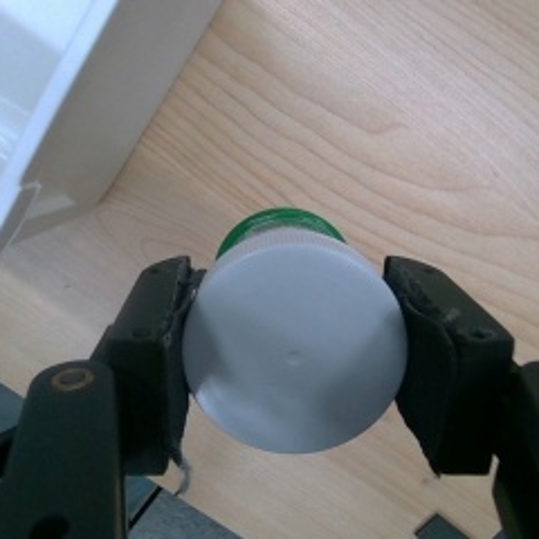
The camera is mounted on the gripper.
Input: How wide is the small white cap, for grasping purposes?
Output: 4.0 centimeters
Input: The small white cap — depth?
Output: 8.4 centimeters
